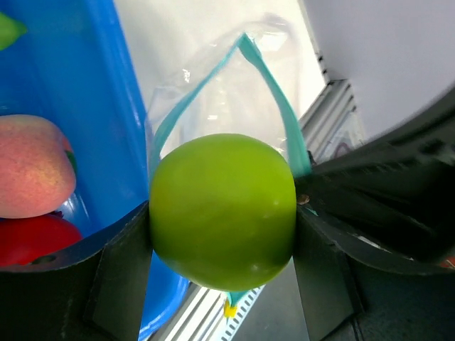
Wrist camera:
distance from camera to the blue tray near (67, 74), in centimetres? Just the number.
20.1

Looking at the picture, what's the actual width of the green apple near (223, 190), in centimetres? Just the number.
6.5

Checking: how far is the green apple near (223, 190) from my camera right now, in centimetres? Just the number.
11.4

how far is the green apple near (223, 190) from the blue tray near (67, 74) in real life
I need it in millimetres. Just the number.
166

